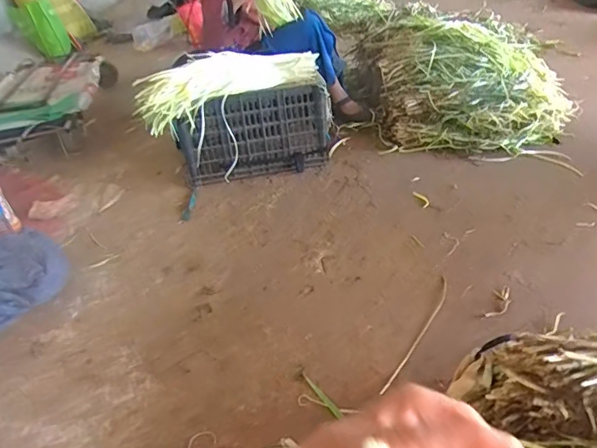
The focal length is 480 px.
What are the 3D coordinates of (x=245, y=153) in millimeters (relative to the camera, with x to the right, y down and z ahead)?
(-181, -239, 1626)

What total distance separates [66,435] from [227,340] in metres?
0.357

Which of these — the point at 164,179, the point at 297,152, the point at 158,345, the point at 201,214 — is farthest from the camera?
the point at 164,179

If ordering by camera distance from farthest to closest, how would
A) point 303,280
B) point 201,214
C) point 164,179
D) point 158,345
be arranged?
point 164,179 > point 201,214 > point 303,280 > point 158,345

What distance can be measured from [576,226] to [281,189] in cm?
86.5

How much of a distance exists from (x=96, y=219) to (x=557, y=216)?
1.414 m

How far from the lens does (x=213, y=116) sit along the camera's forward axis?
5.307ft

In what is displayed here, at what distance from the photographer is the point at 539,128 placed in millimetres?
1738

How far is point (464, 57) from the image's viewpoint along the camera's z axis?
1912 mm

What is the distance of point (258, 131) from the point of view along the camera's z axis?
5.337ft

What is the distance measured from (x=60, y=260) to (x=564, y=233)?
1328 mm

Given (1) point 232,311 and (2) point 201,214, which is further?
(2) point 201,214

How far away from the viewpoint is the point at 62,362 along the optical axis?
1077 mm

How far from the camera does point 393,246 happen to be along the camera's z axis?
1.277 meters

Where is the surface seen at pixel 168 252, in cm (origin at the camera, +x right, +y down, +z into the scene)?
(-37.2, 8.2, 137.0)

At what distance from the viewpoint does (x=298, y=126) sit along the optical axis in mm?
1650

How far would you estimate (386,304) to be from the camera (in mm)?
1117

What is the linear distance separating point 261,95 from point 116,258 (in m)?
0.697

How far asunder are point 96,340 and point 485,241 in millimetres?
1011

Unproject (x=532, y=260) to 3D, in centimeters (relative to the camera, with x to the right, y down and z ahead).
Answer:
(58.3, 9.0, 119.1)

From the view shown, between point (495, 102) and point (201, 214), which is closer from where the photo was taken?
point (201, 214)

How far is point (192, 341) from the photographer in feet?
3.538

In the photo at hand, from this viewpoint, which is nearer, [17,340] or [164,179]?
[17,340]
